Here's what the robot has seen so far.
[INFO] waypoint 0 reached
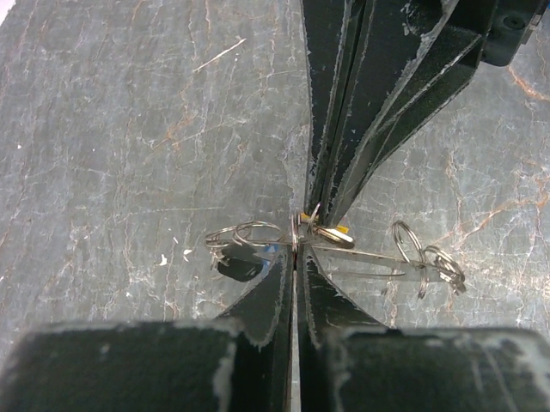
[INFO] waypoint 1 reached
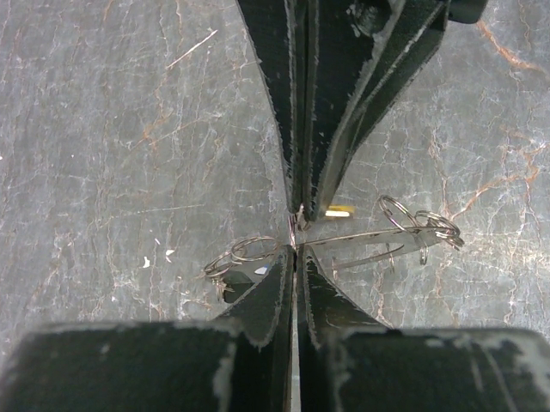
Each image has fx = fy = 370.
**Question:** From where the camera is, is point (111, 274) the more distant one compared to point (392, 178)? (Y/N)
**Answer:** Y.

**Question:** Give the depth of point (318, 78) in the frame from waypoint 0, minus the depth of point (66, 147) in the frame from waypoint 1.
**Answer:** -31.6 cm.

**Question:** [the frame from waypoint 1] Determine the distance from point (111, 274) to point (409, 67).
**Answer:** 33.7 cm.

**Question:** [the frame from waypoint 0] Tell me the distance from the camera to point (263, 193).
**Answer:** 36.1 cm.

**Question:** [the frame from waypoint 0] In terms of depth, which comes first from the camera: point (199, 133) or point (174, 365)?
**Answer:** Point (174, 365).

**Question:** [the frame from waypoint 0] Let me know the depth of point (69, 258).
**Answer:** 38.9 cm.

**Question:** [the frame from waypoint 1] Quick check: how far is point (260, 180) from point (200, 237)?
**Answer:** 7.7 cm.

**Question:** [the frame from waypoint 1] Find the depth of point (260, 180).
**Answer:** 34.9 cm.

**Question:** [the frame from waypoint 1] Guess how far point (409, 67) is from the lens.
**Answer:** 12.3 cm.

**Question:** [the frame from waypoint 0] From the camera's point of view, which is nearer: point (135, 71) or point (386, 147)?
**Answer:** Point (386, 147).

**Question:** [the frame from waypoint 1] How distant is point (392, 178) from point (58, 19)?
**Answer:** 44.9 cm.

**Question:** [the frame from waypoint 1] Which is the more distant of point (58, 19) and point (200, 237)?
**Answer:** Point (58, 19).

